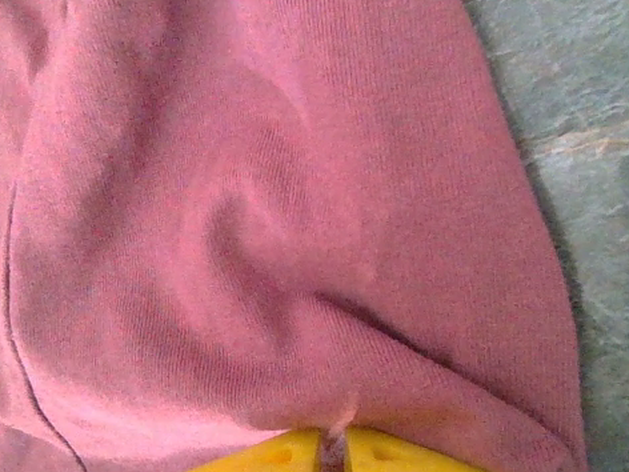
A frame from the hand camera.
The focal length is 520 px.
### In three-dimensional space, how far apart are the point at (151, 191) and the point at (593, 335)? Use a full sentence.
The distance separating the point at (151, 191) and the point at (593, 335) is roughly 85 mm.

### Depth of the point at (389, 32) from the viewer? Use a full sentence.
The picture puts the point at (389, 32) at a depth of 79 mm.

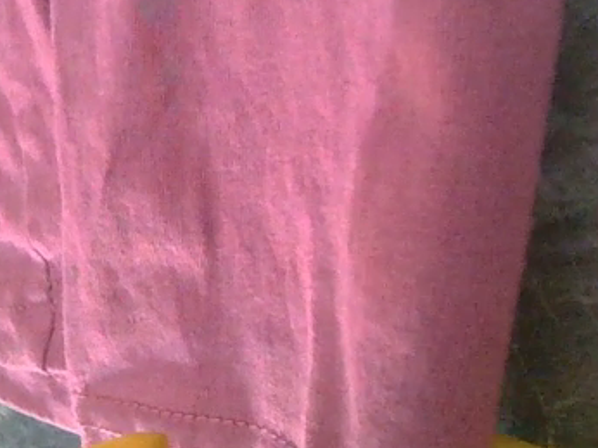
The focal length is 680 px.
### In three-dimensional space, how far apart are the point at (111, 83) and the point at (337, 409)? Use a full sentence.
The distance separating the point at (111, 83) and the point at (337, 409) is roughly 71 mm.

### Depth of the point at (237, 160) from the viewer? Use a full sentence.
The picture puts the point at (237, 160) at a depth of 106 mm.

